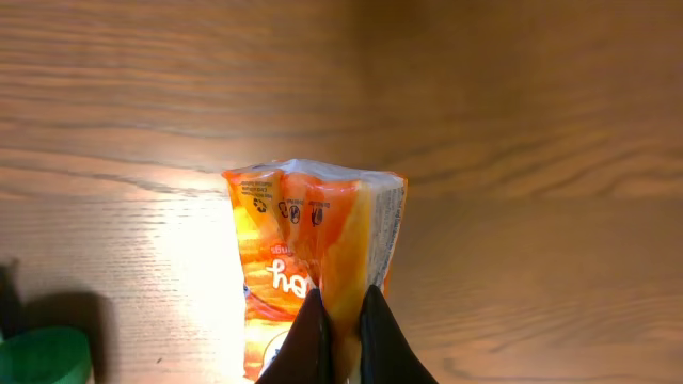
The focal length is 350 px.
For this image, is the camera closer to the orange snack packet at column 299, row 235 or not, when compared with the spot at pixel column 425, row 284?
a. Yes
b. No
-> a
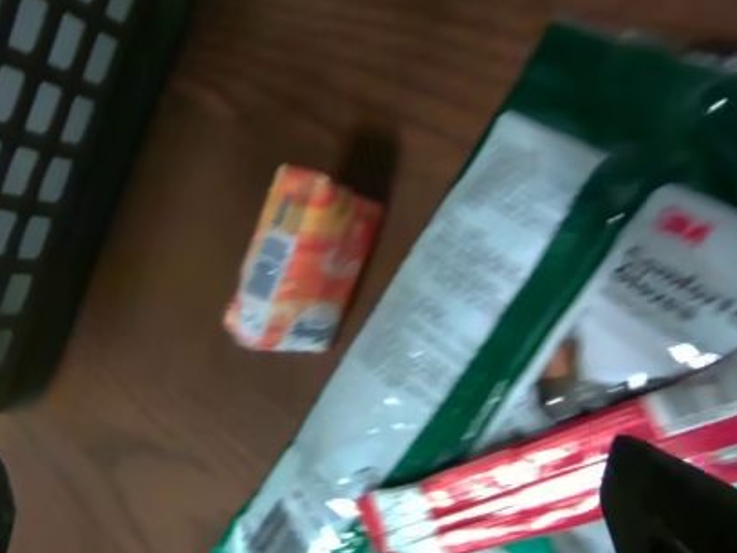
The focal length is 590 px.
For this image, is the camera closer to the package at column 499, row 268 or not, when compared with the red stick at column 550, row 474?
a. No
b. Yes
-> a
